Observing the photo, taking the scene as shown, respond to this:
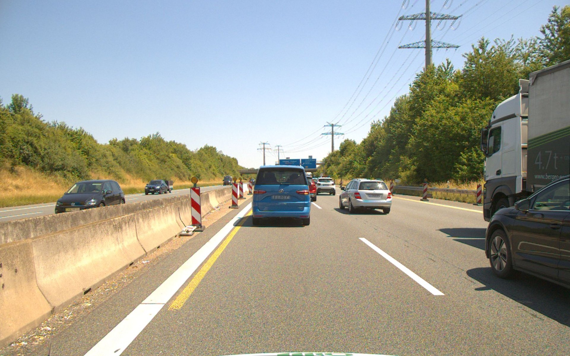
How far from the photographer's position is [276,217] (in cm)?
1472

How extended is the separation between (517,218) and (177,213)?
914cm

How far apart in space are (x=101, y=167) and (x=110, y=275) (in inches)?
2816

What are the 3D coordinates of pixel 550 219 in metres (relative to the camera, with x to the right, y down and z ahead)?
(3.38, 0.55, 6.20)

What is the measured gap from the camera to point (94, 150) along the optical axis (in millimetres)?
75064

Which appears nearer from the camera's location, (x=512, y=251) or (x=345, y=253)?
(x=512, y=251)

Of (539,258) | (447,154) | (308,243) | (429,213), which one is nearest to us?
(539,258)

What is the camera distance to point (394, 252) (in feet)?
32.2

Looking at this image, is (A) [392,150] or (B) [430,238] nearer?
(B) [430,238]

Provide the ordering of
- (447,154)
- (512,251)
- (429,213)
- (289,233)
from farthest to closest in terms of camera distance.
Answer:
(447,154)
(429,213)
(289,233)
(512,251)

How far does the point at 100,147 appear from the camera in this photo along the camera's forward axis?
251 ft

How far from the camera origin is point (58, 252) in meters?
5.79

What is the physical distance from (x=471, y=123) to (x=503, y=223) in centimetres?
3689

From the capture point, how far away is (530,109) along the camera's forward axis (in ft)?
39.9

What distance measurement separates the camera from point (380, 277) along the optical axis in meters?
7.48

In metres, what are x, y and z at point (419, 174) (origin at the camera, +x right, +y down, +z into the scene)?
(15.43, -0.10, 57.02)

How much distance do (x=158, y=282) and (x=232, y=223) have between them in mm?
8903

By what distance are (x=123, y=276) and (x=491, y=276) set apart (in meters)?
5.72

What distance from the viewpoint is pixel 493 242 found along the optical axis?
767cm

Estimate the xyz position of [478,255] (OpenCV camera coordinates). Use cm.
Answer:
(374, 152, 949)

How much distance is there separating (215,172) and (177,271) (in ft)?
21.1

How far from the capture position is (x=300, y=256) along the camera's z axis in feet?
30.5
